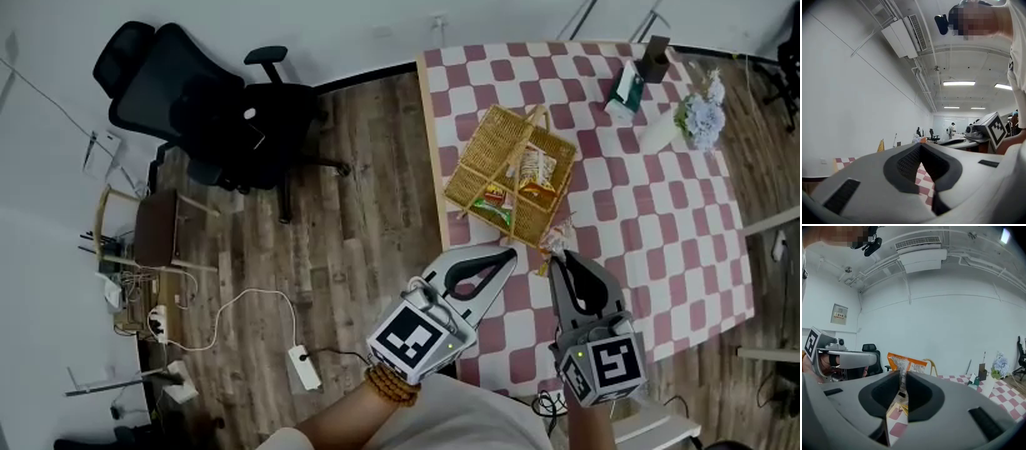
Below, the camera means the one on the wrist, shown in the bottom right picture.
Guess how far pixel (905, 345) is from the lens. A rough figure will do.
Approximately 1.3 m.
Guess how far pixel (858, 296) is from the lens. A rough figure will do.
Approximately 1.5 m.
Guess how far pixel (913, 308) is from the lens. A rough figure will do.
Approximately 1.3 m.
Guess how far pixel (949, 289) is from the lens. A rough figure will do.
Approximately 1.2 m.
Guess how far pixel (884, 301) is from the lens. A rough figure will do.
Approximately 1.5 m.
